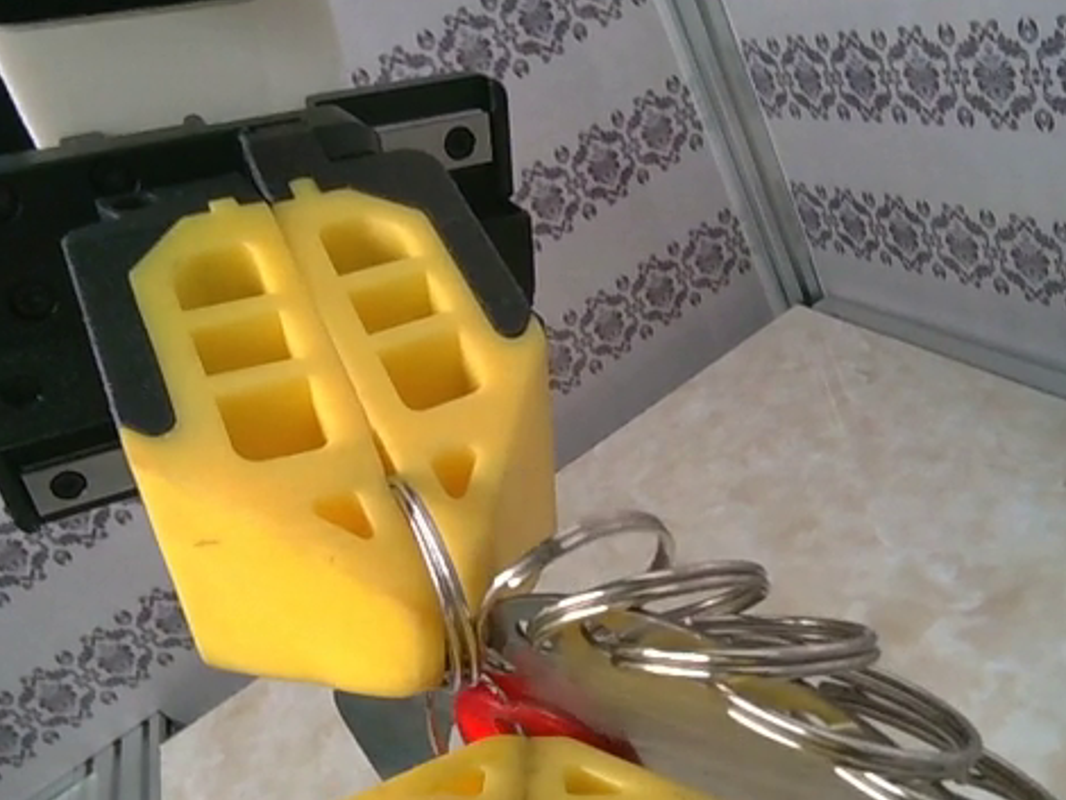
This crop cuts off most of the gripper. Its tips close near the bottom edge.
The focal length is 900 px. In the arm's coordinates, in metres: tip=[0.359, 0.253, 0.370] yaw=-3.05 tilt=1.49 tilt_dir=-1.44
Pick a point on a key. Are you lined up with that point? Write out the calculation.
Key: at (504, 705)
Going straight down, the gripper lands: below the image
Error right in the image: about -0.001 m
Error up in the image: about 0.008 m
Image right, in the arm's axes = (cos(yaw), sin(yaw)) = (cos(-3.05), sin(-3.05)) = (-0.996, -0.091)
Image up, in the arm's axes = (-sin(yaw), cos(yaw)) = (0.091, -0.996)
Move = error right * image right + error up * image up = -0.001 * (-0.996, -0.091) + 0.008 * (0.091, -0.996) = (0.002, -0.008) m
Target = tip + move = (0.359, 0.253) + (0.002, -0.008) = (0.361, 0.245) m
Length of the move = sqrt(0.002^2 + (-0.008)^2) = 0.008 m
Lined up (within 0.02 m)? 0.008 < 0.02, so yes
